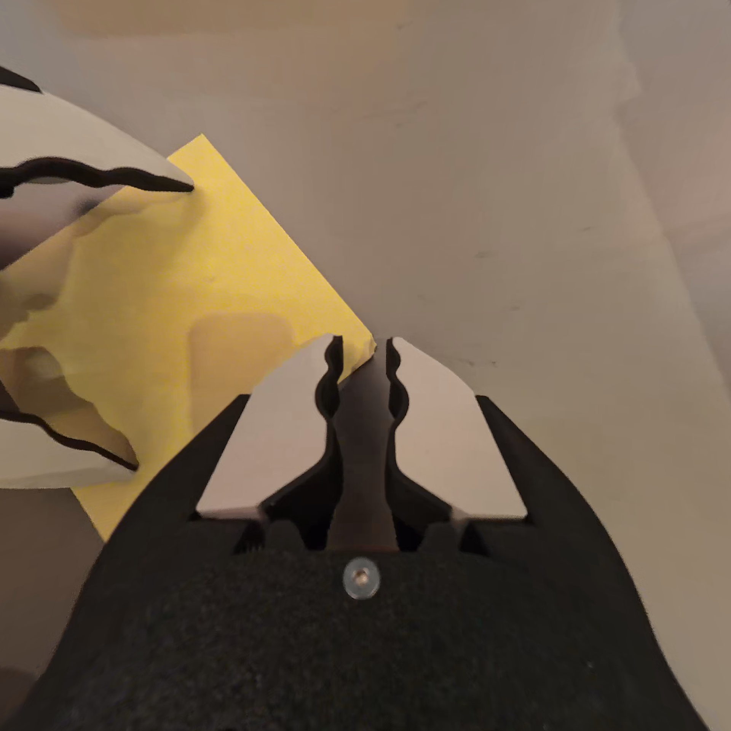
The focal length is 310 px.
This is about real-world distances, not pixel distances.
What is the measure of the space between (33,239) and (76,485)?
13.2 centimetres

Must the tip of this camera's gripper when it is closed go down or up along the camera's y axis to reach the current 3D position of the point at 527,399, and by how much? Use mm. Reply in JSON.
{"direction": "down", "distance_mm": 27}

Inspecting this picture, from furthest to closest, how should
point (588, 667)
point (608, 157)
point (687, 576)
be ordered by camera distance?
point (608, 157) > point (687, 576) > point (588, 667)

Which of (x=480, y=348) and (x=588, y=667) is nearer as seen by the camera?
(x=588, y=667)

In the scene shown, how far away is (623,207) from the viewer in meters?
0.160

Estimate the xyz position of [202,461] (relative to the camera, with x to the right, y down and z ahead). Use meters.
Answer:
(-0.038, 0.023, 0.072)

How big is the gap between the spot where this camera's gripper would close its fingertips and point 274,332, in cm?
4.6

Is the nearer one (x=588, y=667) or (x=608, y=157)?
(x=588, y=667)

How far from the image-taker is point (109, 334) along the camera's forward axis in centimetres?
15.2

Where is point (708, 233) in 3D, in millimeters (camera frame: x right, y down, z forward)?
(176, -68, 158)

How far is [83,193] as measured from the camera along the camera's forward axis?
0.532ft

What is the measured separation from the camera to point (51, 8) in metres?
0.177

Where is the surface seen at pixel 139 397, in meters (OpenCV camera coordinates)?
(-0.109, 0.015, 0.148)

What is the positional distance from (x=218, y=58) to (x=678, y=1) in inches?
10.42

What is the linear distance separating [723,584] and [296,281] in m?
0.240

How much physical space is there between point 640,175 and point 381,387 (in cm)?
17.8

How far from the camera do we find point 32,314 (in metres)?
0.154

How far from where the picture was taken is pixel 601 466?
0.143 meters

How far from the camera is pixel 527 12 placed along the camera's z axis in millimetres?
176

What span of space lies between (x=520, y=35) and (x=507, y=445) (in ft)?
0.771

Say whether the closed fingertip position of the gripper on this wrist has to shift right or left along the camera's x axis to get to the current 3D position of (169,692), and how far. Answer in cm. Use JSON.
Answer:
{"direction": "left", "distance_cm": 2.4}

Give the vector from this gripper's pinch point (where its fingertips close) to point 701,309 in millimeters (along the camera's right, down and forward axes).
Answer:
(168, -17, 10)

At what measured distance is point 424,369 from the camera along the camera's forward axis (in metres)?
0.105

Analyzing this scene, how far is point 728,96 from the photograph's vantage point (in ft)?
0.551

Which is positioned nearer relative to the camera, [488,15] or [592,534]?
[592,534]

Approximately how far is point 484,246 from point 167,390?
0.174 meters

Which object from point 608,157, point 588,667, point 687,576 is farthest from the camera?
point 608,157
